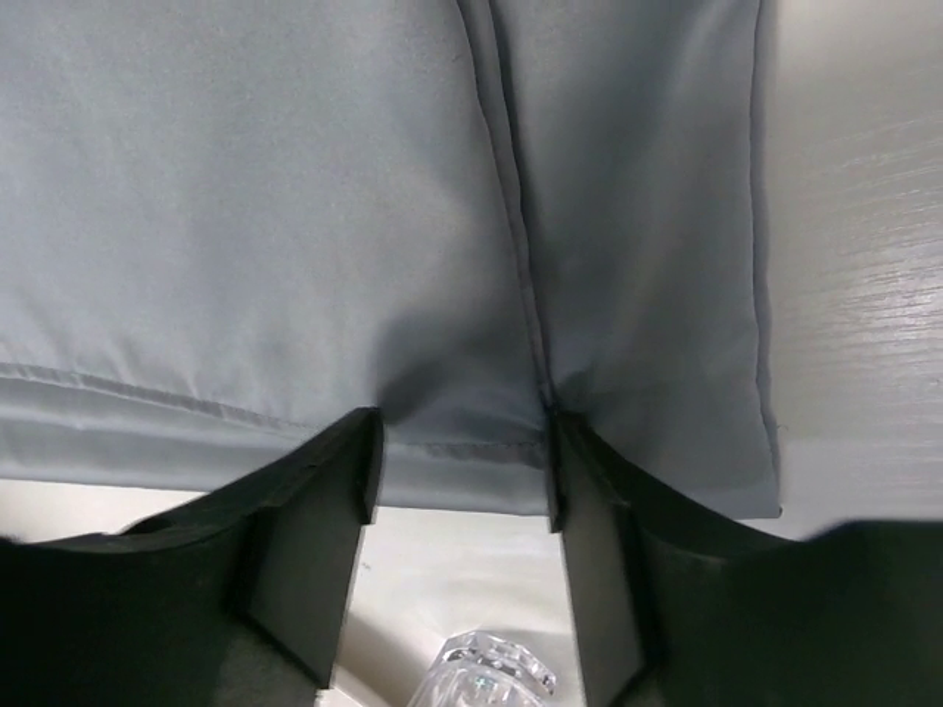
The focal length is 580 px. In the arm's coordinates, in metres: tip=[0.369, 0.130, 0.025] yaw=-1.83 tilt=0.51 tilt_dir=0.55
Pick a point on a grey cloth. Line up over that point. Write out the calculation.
Grey cloth: at (463, 217)
Going straight down, the gripper lands at: (474, 406)
Offset right in the image ≈ -0.001 m
Offset up in the image ≈ 0.052 m
Image right, in the arm's axes = (cos(yaw), sin(yaw)) = (cos(-1.83), sin(-1.83)) = (-0.256, -0.967)
Image up, in the arm's axes = (-sin(yaw), cos(yaw)) = (0.967, -0.256)
Move = offset right × image right + offset up × image up = -0.001 × (-0.256, -0.967) + 0.052 × (0.967, -0.256) = (0.051, -0.012) m
Goal = tip + move = (0.369, 0.130) + (0.051, -0.012) = (0.420, 0.118) m
Length of the move = √(0.051² + (-0.012)²) = 0.052 m
Lined up already (within 0.02 m)? 0.052 ≥ 0.02, so no
